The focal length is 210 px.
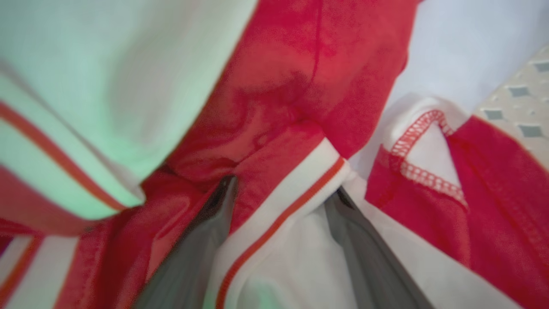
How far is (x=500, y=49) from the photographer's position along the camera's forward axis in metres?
0.16

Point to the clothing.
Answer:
[300, 77]
